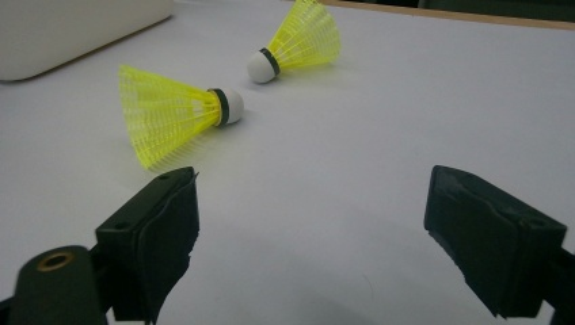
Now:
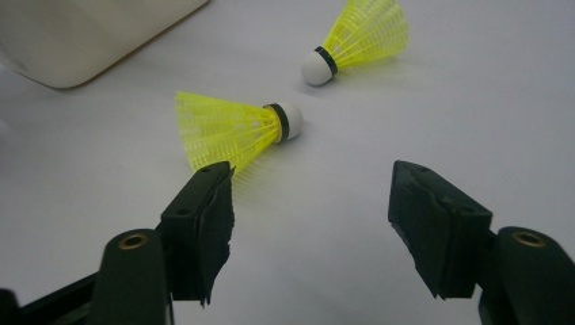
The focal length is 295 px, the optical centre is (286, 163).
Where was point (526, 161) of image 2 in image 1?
[434, 141]
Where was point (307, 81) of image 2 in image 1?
[252, 79]
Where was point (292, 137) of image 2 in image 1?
[232, 122]
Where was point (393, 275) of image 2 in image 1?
[313, 229]
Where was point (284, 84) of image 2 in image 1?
[231, 82]
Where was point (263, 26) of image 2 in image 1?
[219, 37]
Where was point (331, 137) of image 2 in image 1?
[269, 123]
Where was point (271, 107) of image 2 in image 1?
[214, 91]
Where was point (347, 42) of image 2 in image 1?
[287, 44]
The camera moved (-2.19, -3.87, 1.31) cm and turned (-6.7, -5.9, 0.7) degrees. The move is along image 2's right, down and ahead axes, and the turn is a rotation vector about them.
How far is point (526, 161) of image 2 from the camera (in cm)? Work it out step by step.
Same point in image 1: (434, 141)
Lens distortion: small
Without the rotation = (434, 141) rotated by (6.7, 5.9, -0.7) degrees = (477, 101)
Shift in y = 101 - 161 = -60 px
Pixels from centre = 101 - 163 = -62 px
Depth = (focal length * move down - pixels from centre * move ahead) / shift = (295 * (-3.87) - (-62) * 1.31) / (-60) = (-1141.65 - (-81.22)) / (-60) = -1060.43 / (-60) = 17.7 cm
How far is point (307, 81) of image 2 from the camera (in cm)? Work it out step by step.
Same point in image 1: (252, 79)
Lens distortion: small
Without the rotation = (252, 79) rotated by (6.7, 5.9, -0.7) degrees = (281, 41)
Shift in y = 41 - 81 = -40 px
Pixels from centre = 41 - 163 = -122 px
Depth = (focal length * move down - pixels from centre * move ahead) / shift = (295 * (-3.87) - (-122) * 1.31) / (-40) = (-1141.65 - (-159.82)) / (-40) = -981.83 / (-40) = 24.5 cm
